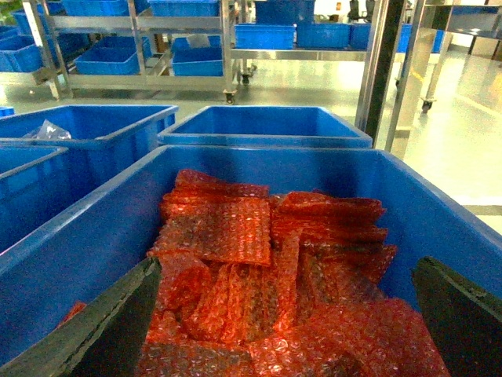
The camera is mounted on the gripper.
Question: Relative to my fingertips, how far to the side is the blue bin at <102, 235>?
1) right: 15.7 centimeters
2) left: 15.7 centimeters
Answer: 2) left: 15.7 centimeters

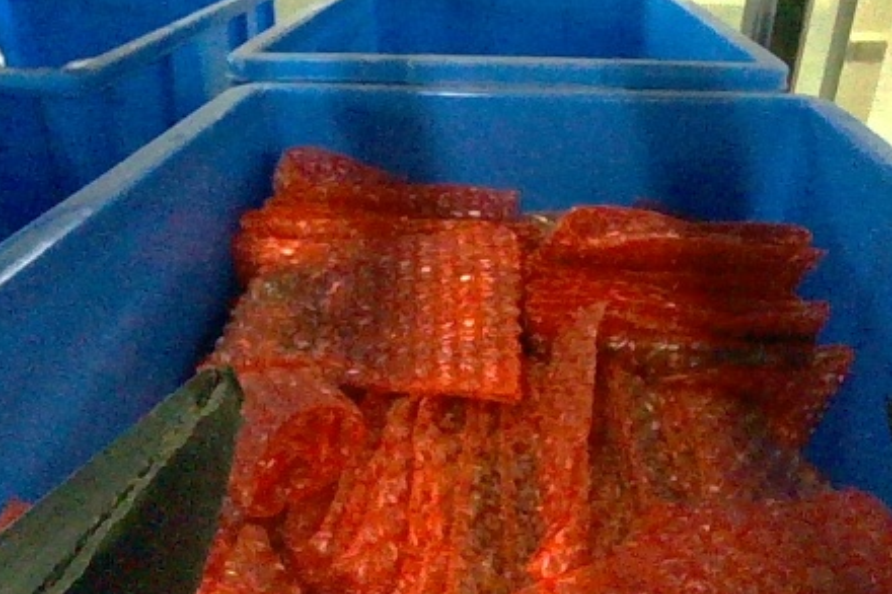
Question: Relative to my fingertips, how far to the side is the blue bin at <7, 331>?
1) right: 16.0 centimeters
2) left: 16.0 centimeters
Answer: 2) left: 16.0 centimeters

